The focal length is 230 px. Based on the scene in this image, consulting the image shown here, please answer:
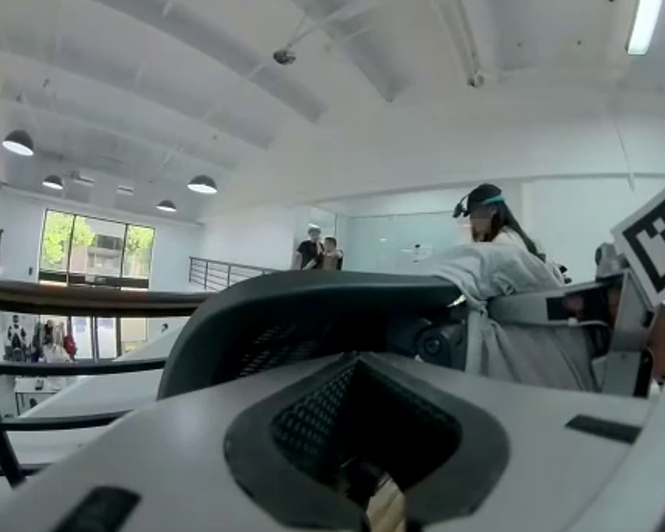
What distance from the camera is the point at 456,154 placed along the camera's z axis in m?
2.395

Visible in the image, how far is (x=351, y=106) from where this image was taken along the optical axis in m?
3.393

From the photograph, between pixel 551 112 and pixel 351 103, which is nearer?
pixel 551 112

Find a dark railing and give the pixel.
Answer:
(2, 293)

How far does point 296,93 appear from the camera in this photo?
3.213 metres

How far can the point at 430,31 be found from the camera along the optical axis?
5.568 ft

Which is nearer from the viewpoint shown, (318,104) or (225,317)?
(225,317)

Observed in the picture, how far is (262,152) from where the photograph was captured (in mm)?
4861

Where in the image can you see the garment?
(520, 278)

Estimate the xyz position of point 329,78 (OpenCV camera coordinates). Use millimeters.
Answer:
(-101, -2729, 2782)

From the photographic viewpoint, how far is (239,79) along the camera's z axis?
283.3 cm

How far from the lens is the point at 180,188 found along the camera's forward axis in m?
5.977

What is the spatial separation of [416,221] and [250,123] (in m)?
3.845

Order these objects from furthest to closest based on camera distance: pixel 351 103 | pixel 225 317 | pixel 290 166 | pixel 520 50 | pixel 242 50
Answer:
pixel 290 166, pixel 351 103, pixel 242 50, pixel 520 50, pixel 225 317

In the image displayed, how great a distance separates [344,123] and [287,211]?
1964 millimetres

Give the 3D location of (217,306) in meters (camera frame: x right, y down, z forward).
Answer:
(-0.066, 0.024, 0.130)

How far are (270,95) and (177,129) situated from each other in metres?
2.244

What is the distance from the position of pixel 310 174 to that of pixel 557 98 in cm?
383.1

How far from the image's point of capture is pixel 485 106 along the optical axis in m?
2.128
